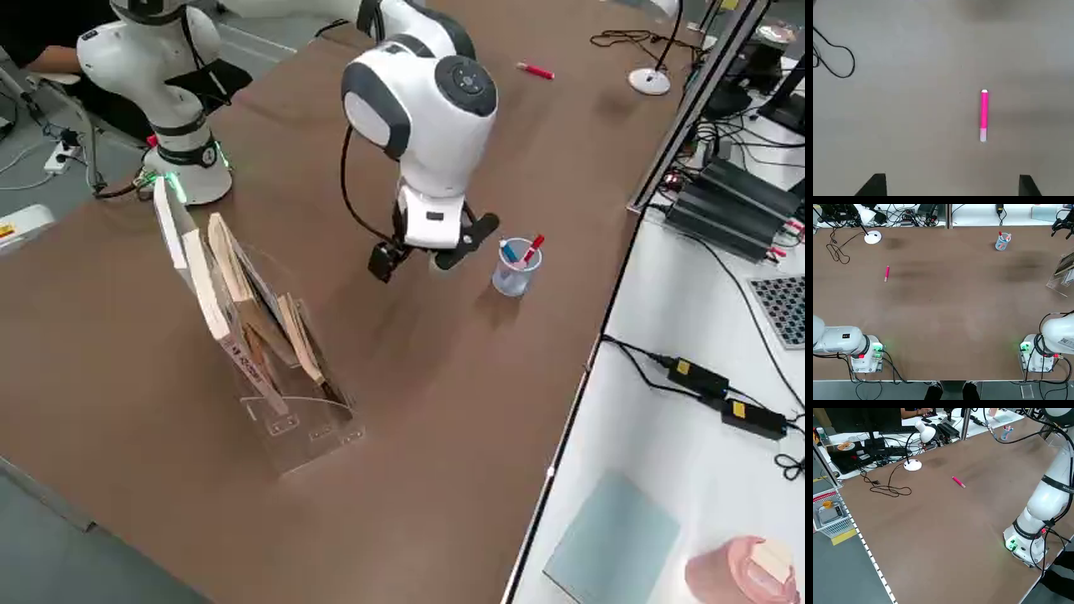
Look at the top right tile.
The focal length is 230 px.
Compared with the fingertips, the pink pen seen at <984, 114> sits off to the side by 1.8 inches right.
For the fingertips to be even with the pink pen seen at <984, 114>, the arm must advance 16.3 inches.
